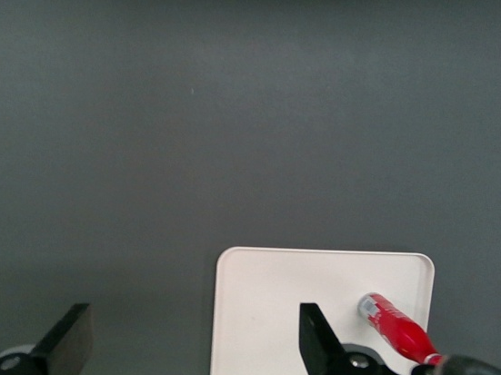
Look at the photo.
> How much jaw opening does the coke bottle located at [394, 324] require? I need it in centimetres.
4.9 centimetres.
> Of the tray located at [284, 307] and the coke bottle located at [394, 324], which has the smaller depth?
The coke bottle.
